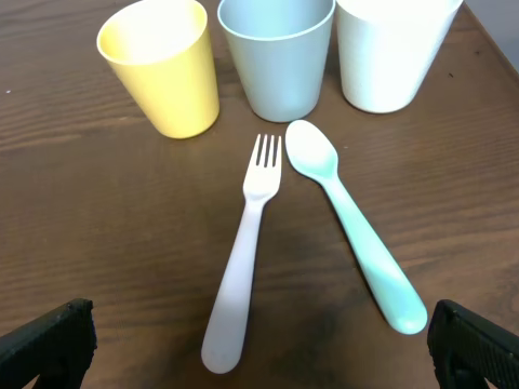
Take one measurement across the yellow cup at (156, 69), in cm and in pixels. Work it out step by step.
Actual size ≈ 6.4 cm
Edge pixels: (117, 75), (212, 62)
Apparent size = √((212 - 117)² + (75 - 62)²) = 96 px
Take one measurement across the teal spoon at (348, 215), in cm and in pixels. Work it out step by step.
Actual size ≈ 16.5 cm
Edge pixels: (292, 122), (419, 331)
Apparent size = √((419 - 292)² + (331 - 122)²) = 245 px
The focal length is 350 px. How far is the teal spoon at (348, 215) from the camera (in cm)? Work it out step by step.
Distance = focal length × actual size / apparent size = 350 × 16.5 / 245 = 23.6 cm
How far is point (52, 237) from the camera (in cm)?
25.3
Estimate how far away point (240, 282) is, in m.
0.21
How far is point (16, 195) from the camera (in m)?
0.28
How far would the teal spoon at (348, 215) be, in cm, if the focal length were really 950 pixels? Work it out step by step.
Distance = focal length × actual size / apparent size = 950 × 16.5 / 245 = 64.0 cm
